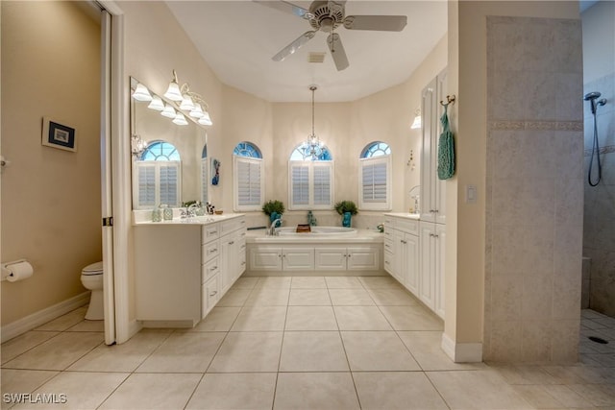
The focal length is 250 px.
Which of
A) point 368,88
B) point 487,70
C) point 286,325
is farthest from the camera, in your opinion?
point 368,88

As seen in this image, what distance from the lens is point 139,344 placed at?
187cm

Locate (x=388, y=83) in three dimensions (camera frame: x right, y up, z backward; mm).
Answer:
(1309, 1968, -3971)

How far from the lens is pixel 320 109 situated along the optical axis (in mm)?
4656

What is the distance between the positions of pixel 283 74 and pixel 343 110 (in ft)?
4.80

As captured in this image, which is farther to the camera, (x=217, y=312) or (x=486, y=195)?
(x=217, y=312)

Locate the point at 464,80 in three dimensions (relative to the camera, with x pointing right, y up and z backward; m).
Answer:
(1.05, 0.83, -1.64)

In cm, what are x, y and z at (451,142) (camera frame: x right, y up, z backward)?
(98, 43, -168)

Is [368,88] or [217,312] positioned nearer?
[217,312]

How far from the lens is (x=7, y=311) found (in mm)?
1952

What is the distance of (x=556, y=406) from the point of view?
4.27ft

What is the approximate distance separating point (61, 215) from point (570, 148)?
4.31 meters

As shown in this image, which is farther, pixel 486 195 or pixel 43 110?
pixel 43 110

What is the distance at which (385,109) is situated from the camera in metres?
4.24

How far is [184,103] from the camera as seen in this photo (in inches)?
100

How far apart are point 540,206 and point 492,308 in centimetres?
76

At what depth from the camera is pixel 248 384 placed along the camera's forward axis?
4.76 feet

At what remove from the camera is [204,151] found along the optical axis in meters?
3.31

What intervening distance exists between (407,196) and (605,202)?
2016 millimetres

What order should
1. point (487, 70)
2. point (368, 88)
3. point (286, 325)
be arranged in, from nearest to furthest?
point (487, 70) → point (286, 325) → point (368, 88)

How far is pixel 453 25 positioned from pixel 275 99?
10.8 ft

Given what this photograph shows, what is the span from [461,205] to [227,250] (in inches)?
85.4

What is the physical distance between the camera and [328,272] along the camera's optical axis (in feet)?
11.6
